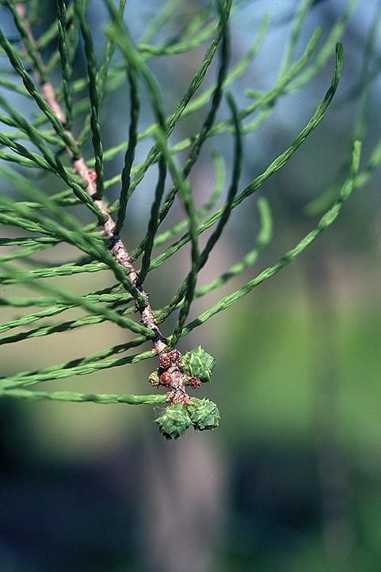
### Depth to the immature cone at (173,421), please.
approximately 0.328 m

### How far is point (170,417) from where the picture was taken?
approximately 0.328 m

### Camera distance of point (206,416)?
approximately 0.331 m

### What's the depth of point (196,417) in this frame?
approximately 0.330 m

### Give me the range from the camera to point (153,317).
approximately 0.340 m

